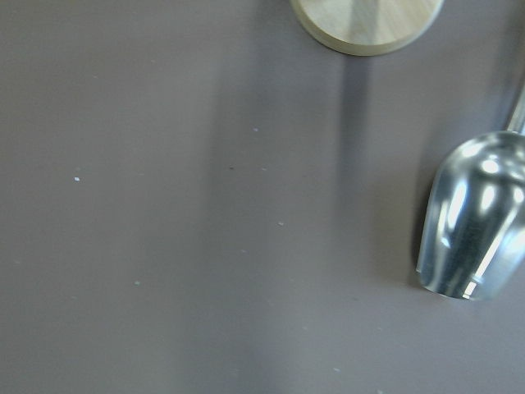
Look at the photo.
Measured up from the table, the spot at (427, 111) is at 0.0cm.
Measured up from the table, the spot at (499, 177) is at 2.8cm.
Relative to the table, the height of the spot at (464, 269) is 1.7cm.
